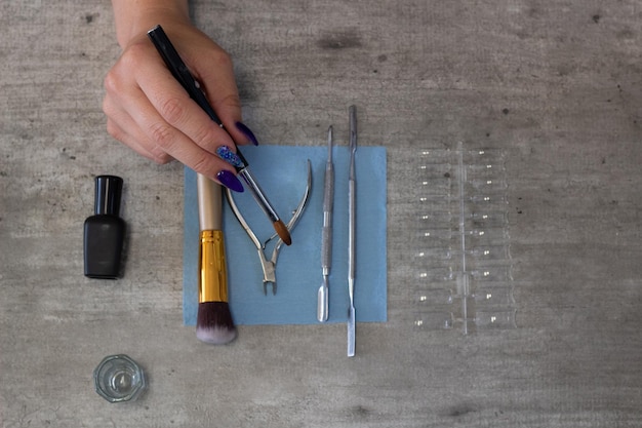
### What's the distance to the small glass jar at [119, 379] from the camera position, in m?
Its depth is about 0.662 m.

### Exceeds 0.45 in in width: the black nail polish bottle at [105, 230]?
Yes

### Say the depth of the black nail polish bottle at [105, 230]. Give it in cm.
Roughly 66.3 cm.

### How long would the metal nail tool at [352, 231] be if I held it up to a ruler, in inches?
Estimated 7.3 in.

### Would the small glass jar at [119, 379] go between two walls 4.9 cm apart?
Yes

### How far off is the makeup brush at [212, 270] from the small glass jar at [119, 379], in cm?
Estimated: 10.3 cm.

